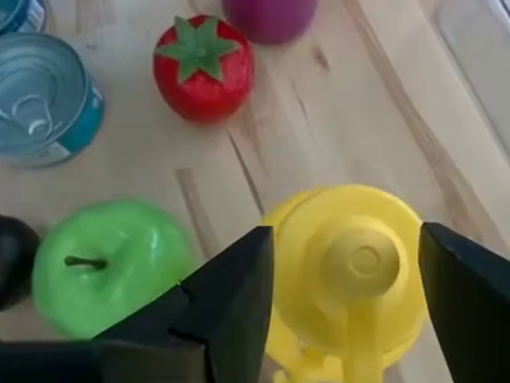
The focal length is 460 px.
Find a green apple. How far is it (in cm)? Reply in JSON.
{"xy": [114, 258], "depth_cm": 22.6}
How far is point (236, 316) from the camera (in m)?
0.070
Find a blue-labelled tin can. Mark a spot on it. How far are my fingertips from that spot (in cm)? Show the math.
Where the fingertips would meet: pixel (357, 249), depth ≈ 10.9 cm
Blue-labelled tin can: pixel (27, 98), depth ≈ 28.8 cm
Forward = object depth - fingertip depth = 28.8 - 10.9 = 17.9 cm
Right of the fingertips ≈ -19.2 cm
Down from the fingertips ≈ -6.5 cm
Total distance = sqrt(forward^2 + right^2 + down^2) = sqrt(17.9^2 + (-19.2)^2 + (-6.5)^2) = 27.0 cm
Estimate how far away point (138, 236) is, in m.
0.233
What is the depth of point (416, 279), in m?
0.120
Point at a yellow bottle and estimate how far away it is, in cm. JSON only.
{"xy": [348, 302], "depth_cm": 11.4}
